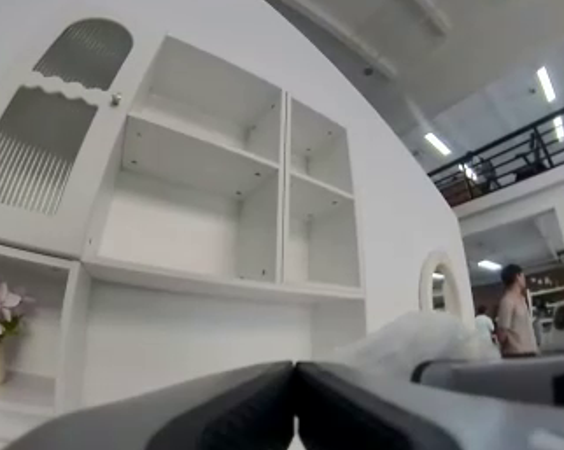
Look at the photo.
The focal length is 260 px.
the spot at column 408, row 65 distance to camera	456.6 centimeters
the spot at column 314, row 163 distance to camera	108.0 centimeters
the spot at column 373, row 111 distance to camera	177.6 centimeters
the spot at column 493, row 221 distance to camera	314.6 centimeters
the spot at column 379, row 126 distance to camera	172.9 centimeters
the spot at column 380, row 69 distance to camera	474.0 centimeters
